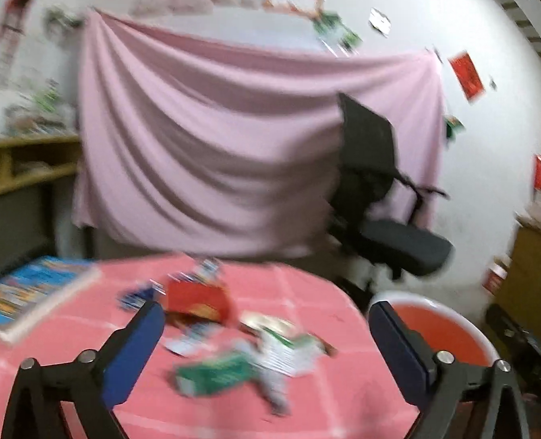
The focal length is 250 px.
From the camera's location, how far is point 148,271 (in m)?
0.323

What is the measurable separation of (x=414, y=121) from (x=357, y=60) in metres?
0.431

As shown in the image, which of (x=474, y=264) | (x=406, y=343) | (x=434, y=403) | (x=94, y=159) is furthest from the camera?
(x=474, y=264)

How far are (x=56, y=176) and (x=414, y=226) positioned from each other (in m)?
1.518

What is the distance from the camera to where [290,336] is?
0.245m

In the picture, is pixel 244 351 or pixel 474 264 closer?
pixel 244 351

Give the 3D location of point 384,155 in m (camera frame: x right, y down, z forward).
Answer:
(0.496, -0.286, 0.976)

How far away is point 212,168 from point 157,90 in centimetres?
41.9

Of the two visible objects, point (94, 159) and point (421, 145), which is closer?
point (94, 159)

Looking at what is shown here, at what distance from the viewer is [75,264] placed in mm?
290

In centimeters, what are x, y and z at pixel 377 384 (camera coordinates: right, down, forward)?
(11.2, 16.7, 19.5)

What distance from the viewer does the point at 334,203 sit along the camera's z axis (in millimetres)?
840

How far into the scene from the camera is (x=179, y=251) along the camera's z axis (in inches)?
39.96

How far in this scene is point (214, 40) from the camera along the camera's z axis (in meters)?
0.873

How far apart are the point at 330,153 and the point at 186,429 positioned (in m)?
1.073

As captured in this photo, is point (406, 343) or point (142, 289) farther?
point (142, 289)

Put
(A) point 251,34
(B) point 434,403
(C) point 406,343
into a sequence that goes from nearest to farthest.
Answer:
(B) point 434,403 → (C) point 406,343 → (A) point 251,34

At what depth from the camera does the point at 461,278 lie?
152.1cm

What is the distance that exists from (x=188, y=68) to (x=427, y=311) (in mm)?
1135

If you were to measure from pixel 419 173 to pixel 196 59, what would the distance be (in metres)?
1.222

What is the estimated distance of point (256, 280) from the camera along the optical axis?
1.184ft

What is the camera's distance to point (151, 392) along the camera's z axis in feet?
0.469

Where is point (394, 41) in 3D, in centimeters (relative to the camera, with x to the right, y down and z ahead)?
(68.4, -99.0, 96.7)
